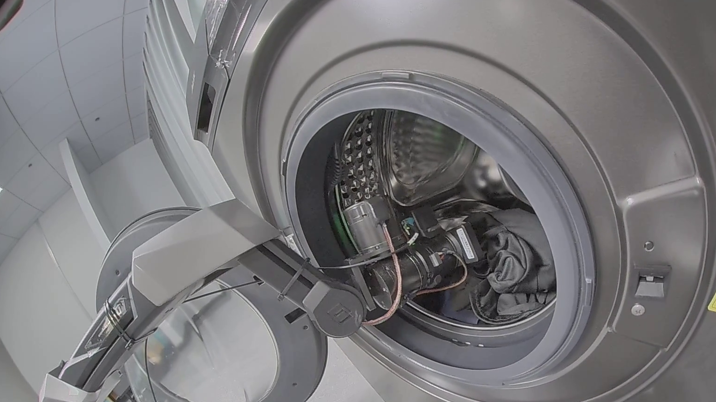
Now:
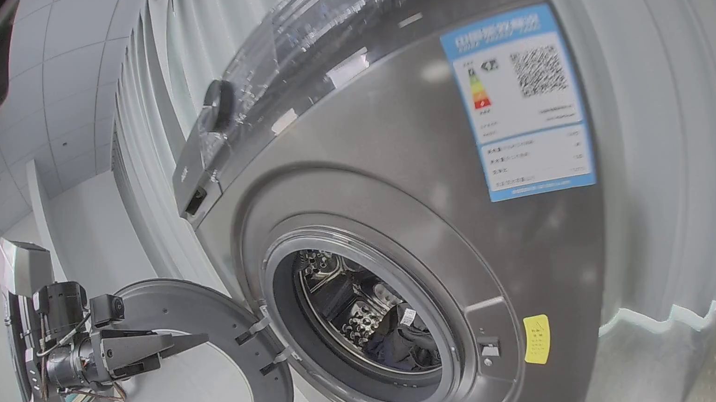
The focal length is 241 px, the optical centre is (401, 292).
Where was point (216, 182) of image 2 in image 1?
[223, 67]
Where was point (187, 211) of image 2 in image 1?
[200, 128]
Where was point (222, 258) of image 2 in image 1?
[240, 178]
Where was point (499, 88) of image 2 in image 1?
out of view
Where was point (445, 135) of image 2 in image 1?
out of view
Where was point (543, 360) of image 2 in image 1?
out of view
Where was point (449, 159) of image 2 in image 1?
out of view
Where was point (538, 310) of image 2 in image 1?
out of view
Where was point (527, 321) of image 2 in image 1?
out of view
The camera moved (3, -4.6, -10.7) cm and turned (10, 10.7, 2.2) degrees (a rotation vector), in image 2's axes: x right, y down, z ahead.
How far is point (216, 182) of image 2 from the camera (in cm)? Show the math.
Same point in image 1: (223, 67)
Lens distortion: too large to triangulate
Estimated depth ≈ 25.5 cm
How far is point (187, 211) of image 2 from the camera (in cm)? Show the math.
Same point in image 1: (200, 128)
Lens distortion: too large to triangulate
Estimated depth ≈ 33.2 cm
